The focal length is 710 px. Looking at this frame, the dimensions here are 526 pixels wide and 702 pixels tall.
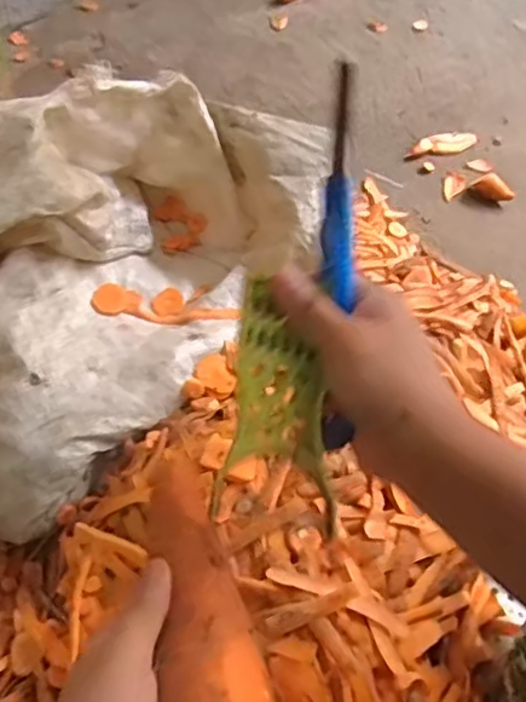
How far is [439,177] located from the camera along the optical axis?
43.76 inches

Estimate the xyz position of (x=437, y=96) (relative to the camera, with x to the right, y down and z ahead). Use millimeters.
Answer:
(292, -429, 1220)

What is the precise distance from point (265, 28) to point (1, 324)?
2.791 ft

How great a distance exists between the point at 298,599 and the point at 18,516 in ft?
0.967

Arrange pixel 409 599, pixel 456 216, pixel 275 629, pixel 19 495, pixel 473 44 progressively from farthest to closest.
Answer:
pixel 473 44 > pixel 456 216 > pixel 19 495 > pixel 409 599 > pixel 275 629

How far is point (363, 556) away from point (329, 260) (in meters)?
0.342

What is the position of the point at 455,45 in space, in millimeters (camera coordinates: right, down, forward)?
(341, -545, 1295)

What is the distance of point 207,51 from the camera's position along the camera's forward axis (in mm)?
1285

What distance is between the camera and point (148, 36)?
126.4cm

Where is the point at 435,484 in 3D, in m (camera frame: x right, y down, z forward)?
(0.073, 0.057, 0.303)

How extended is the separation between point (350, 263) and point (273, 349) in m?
0.054

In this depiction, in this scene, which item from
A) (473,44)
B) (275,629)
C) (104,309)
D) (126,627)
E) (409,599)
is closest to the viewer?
(126,627)

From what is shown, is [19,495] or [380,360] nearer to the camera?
[380,360]

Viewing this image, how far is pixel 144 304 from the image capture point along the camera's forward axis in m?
0.808

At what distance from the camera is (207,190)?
0.891m

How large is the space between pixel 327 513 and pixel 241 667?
1.085ft

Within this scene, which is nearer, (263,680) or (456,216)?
(263,680)

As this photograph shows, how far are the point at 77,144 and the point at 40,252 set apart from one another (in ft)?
0.479

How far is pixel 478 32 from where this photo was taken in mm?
1320

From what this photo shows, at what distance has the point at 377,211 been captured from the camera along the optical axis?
1.061m

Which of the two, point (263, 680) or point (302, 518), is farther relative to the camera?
point (302, 518)

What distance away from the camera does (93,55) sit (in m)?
1.243

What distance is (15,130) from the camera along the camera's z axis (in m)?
0.677
